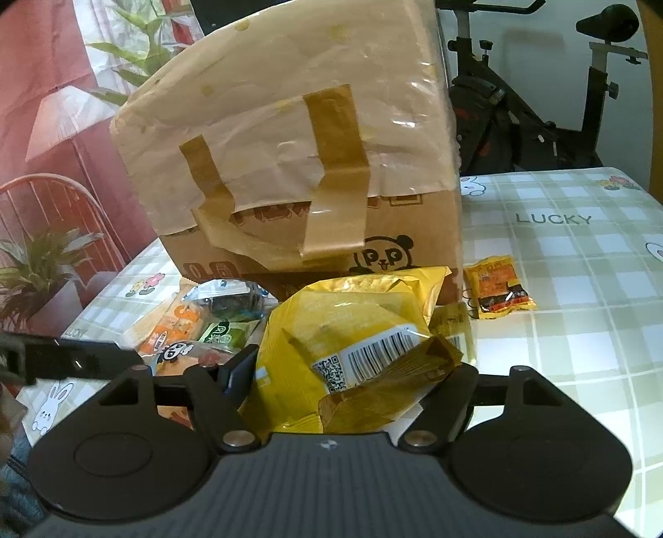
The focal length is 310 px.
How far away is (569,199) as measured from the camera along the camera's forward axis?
0.904 feet

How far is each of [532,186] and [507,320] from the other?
24.5 centimetres

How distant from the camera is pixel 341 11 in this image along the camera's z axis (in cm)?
11.4

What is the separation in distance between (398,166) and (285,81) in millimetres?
81

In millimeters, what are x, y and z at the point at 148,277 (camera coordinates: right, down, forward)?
(-296, 5, 451)

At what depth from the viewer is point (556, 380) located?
0.138m

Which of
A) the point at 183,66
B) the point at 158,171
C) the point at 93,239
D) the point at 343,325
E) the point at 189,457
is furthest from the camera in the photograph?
the point at 93,239

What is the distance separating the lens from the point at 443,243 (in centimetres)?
18.6

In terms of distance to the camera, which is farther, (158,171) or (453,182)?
(158,171)

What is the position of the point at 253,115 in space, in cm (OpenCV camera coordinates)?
(-4.6, -9.8, 17.0)

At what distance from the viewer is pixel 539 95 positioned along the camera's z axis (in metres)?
0.924

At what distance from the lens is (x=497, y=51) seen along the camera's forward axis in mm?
965

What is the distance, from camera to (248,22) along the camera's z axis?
12.5 cm

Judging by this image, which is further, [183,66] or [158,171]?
[158,171]

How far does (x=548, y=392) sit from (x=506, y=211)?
284 millimetres

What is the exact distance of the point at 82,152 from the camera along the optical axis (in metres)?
0.456

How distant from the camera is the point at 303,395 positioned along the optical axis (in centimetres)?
9.8

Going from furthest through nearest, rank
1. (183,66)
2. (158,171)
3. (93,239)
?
(93,239) > (158,171) > (183,66)

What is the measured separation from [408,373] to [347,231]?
0.256ft

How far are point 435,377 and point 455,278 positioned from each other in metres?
0.120

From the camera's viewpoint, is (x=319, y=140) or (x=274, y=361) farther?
(x=319, y=140)

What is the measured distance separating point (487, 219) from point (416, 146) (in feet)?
0.609

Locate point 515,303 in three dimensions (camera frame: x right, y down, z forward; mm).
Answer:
(130, 20, 187)
